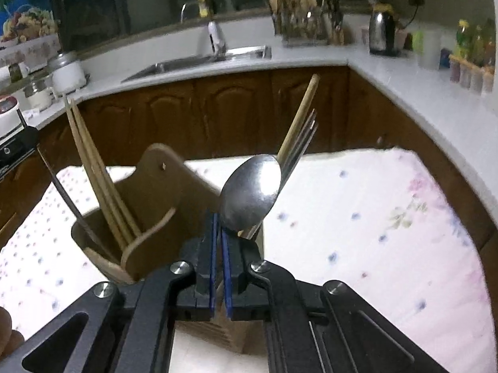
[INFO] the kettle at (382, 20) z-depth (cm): 80.5
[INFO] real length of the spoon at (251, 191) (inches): 1.4
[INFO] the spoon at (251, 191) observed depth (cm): 9.9
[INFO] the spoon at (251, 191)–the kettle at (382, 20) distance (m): 1.206
